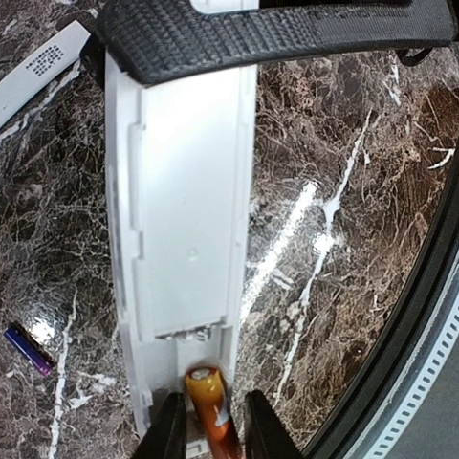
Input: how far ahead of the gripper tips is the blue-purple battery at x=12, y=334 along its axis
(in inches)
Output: 3.2
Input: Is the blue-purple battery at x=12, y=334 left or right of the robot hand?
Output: left
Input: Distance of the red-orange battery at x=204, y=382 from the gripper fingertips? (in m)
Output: 0.017
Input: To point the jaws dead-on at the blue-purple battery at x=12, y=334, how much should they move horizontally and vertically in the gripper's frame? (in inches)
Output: left 5.4 / down 2.2
